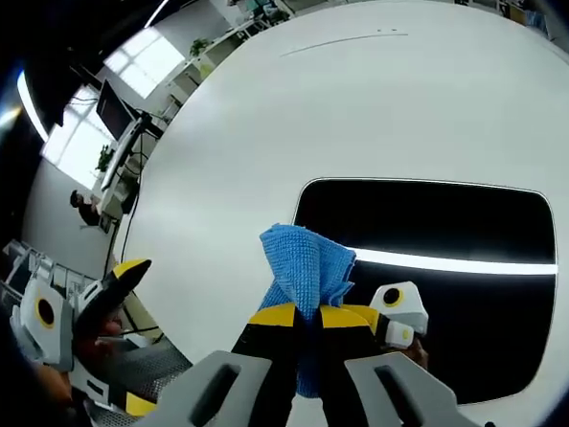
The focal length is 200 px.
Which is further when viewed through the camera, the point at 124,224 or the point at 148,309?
the point at 124,224

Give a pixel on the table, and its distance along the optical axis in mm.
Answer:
(295, 106), 246 mm

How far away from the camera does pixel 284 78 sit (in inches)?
12.00

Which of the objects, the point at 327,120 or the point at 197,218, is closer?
the point at 327,120

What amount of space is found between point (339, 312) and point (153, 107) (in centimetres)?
505.4

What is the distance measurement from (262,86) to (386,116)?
0.26 meters

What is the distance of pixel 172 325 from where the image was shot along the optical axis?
0.666ft

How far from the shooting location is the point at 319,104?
0.734 ft

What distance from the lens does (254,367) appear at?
0.05 meters

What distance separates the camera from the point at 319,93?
0.773 ft

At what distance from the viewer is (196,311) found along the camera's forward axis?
0.19 m

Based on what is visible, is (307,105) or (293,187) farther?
(307,105)

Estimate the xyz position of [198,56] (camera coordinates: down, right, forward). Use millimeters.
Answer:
(-2839, -1611, 2556)

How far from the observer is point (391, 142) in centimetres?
15.5

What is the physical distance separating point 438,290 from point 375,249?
54mm

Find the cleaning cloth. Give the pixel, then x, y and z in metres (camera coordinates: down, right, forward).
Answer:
(305, 269), at (0.030, 0.011, 0.103)

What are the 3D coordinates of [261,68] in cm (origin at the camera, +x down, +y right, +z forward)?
(-35.2, -6.3, 39.3)

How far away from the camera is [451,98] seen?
0.14 meters

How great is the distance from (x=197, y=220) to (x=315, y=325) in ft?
0.68
